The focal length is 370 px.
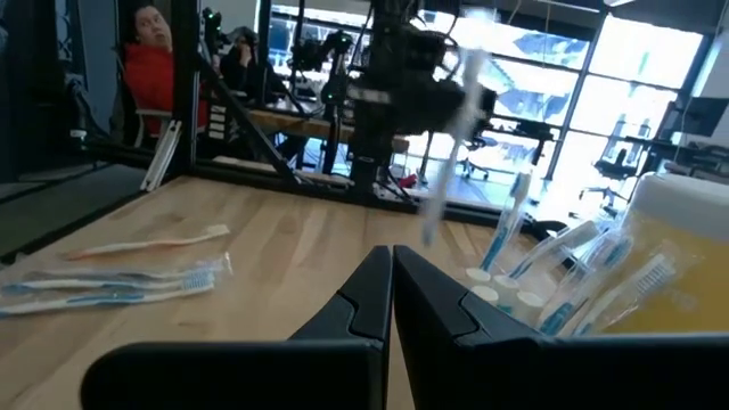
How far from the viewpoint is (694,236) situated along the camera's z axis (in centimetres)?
24.8

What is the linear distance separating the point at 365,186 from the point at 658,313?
53.7cm

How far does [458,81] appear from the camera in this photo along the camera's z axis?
35.3 cm

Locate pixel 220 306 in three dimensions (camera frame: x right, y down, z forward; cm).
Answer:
(-14.6, 10.8, 37.7)

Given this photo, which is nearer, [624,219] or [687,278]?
[687,278]

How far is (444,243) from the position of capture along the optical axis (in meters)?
0.63

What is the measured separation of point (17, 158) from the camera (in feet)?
8.06

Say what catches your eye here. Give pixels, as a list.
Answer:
- station (535, 285)

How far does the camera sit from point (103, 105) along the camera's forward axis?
2.91 m

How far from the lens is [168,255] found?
1.463 feet

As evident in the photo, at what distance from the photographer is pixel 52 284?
1.171 feet

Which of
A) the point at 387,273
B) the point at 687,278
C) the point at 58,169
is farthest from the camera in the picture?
the point at 58,169

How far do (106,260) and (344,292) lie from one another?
446mm

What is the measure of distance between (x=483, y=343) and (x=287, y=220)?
0.57 m

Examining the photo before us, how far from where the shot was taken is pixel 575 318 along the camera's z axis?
26.9cm

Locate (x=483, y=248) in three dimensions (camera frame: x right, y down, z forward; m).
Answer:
(0.209, 0.082, 0.636)

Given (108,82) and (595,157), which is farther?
(595,157)

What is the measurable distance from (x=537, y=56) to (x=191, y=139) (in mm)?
4546
